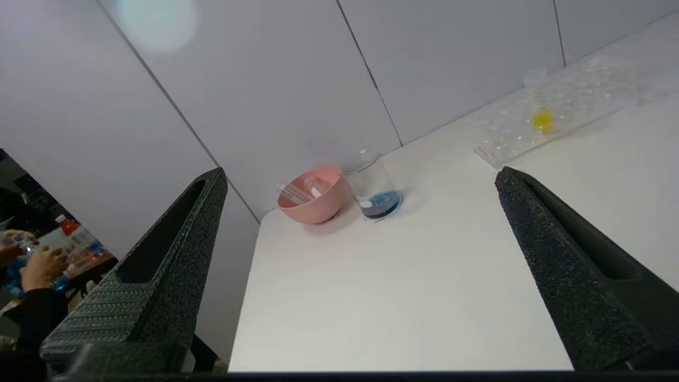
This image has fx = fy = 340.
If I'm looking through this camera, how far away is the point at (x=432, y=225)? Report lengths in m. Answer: ~0.532 m
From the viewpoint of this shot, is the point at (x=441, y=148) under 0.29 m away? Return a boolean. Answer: false
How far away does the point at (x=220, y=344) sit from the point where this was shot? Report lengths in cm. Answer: ~108.9 cm
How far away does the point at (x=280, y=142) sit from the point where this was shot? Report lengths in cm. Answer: ~78.6 cm
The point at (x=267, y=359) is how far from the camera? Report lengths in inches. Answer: ~18.5 in
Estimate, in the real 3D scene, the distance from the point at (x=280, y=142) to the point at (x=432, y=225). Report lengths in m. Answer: ~0.408 m
